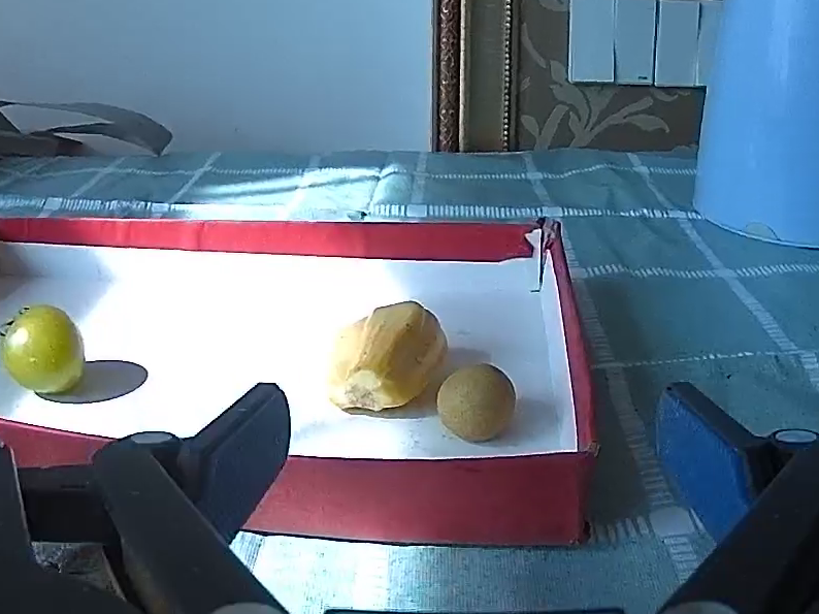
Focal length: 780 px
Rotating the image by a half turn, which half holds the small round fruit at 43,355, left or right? right
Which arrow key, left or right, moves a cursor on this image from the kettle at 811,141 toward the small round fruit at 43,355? left
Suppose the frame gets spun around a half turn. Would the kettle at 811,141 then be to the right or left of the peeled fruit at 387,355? left
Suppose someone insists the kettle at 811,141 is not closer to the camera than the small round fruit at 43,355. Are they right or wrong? right
